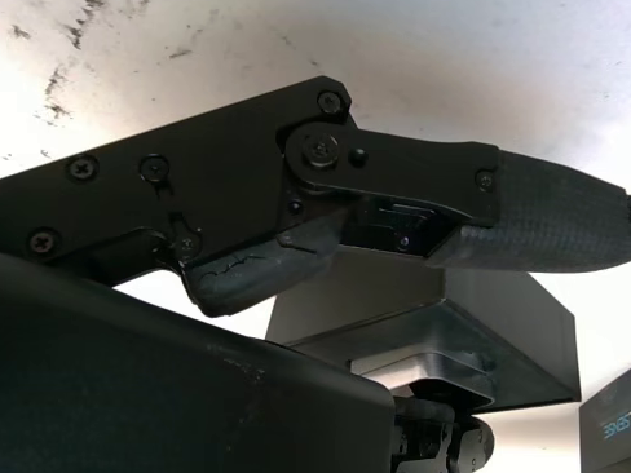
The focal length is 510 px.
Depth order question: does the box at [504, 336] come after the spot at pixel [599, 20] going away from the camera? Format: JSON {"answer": true}
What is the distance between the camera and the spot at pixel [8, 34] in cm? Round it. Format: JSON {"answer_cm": 15}
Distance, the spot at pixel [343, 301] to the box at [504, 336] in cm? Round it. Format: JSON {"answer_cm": 5}
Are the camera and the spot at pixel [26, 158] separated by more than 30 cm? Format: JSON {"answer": false}
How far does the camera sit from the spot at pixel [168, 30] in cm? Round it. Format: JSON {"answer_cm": 13}
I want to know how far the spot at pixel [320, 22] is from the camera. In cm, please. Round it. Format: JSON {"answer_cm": 12}
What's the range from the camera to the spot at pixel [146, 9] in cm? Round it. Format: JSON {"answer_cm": 13}
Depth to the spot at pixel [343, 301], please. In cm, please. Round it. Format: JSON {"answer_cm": 17}
